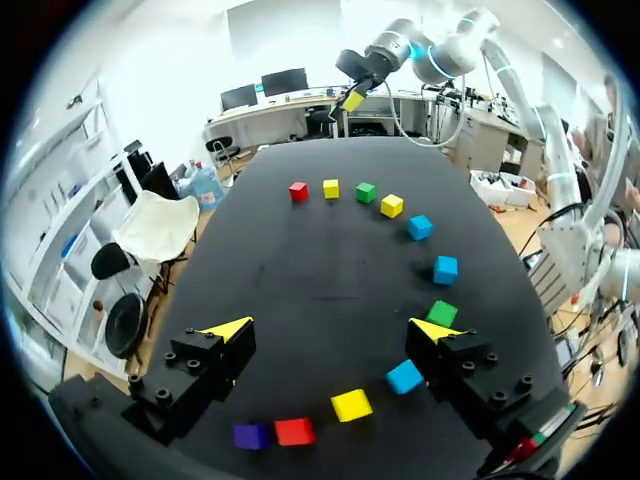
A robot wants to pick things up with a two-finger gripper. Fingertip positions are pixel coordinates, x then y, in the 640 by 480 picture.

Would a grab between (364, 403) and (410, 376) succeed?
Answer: No

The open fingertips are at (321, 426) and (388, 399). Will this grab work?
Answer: Yes

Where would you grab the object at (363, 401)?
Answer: [[327, 413], [375, 396]]

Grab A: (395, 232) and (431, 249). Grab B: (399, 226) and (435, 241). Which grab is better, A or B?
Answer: B

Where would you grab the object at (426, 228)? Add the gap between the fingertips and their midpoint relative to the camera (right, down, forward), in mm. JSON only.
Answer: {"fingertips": [[407, 221], [428, 243]], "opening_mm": 65, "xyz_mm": [158, -23, 357]}

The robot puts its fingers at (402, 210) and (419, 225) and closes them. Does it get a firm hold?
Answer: No

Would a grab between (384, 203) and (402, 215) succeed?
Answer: Yes

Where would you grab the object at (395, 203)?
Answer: [[376, 207], [407, 211]]

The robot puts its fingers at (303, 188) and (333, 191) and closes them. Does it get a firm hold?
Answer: No

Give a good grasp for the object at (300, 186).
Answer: [[287, 191], [316, 194]]

